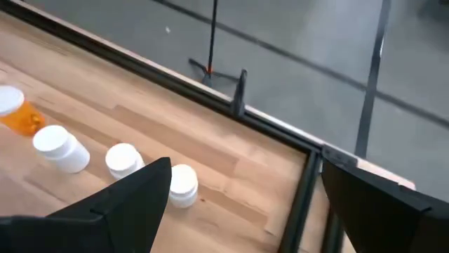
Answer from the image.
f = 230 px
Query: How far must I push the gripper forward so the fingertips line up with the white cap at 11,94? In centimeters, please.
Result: 19.3 cm
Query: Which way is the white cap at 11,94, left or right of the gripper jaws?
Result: left
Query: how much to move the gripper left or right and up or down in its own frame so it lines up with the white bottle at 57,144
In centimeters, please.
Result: 21.2 cm to the left, 5.7 cm down
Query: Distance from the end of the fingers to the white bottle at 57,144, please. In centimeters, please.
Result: 26.3 cm
